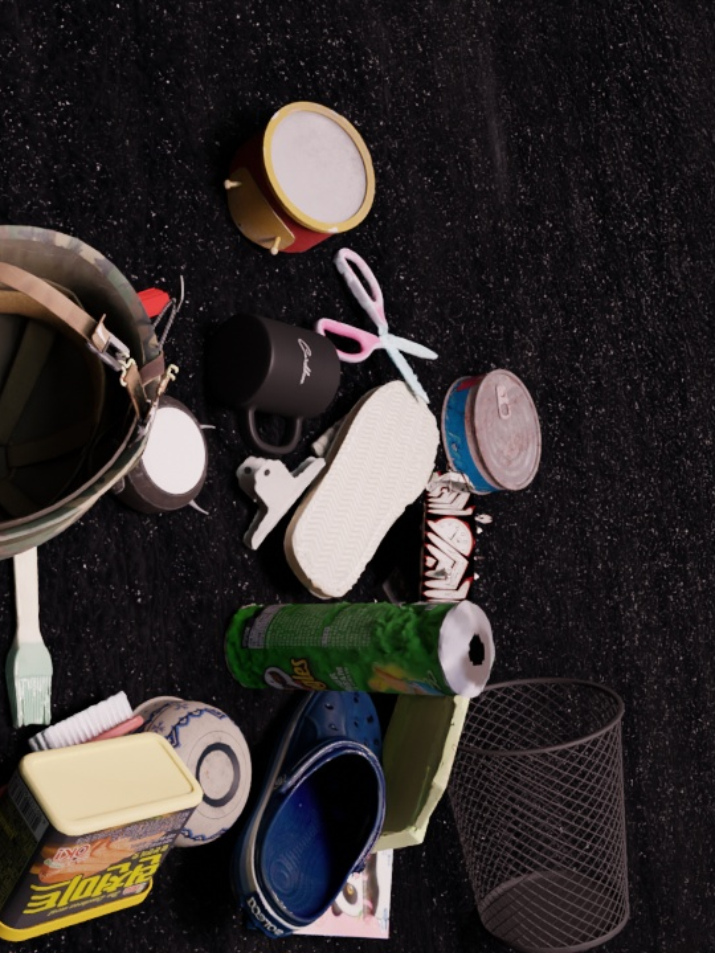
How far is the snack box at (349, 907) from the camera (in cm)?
103.1
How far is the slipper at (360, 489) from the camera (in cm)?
111.7
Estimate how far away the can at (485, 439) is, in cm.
130.7
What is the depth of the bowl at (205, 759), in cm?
91.7
